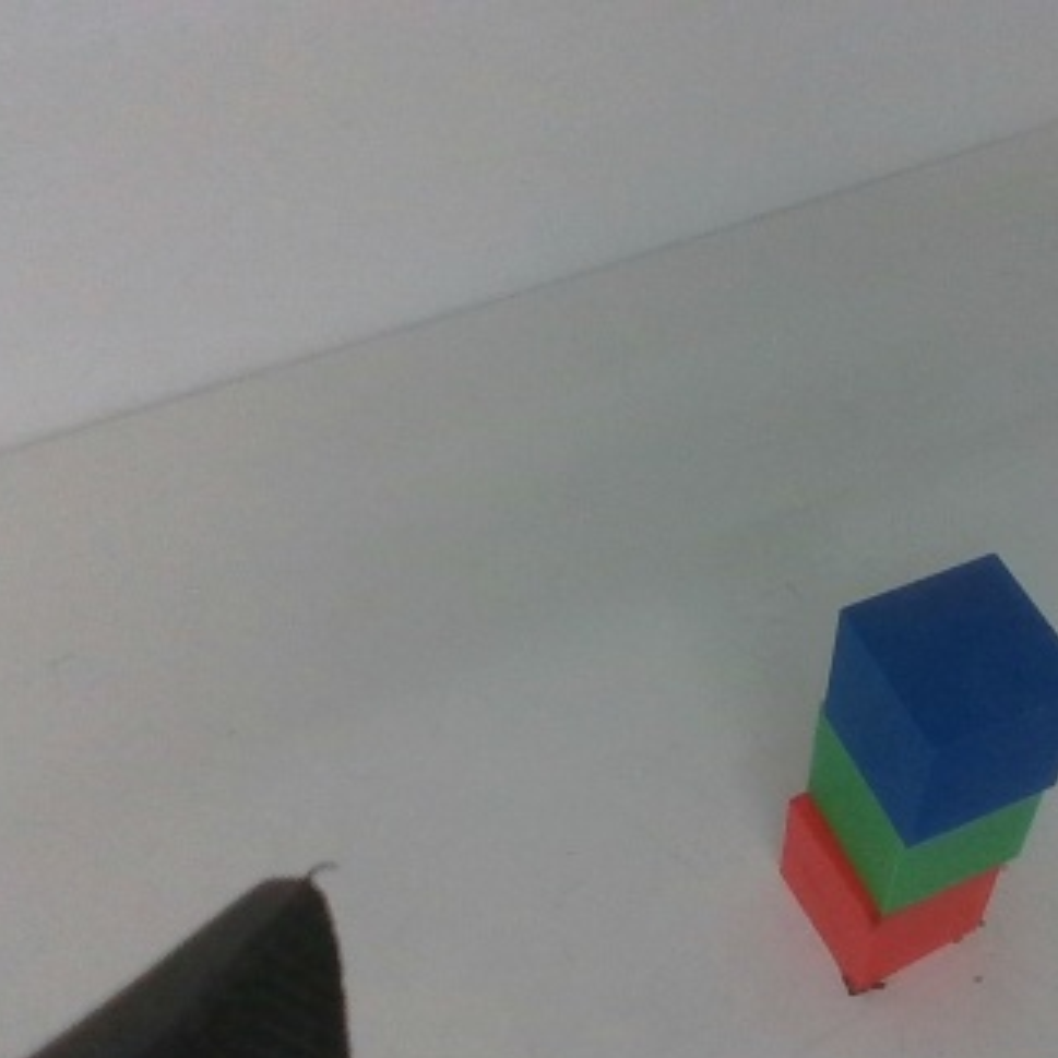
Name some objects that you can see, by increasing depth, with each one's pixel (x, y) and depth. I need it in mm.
- green cube: [899, 876]; 431 mm
- red cube: [866, 944]; 467 mm

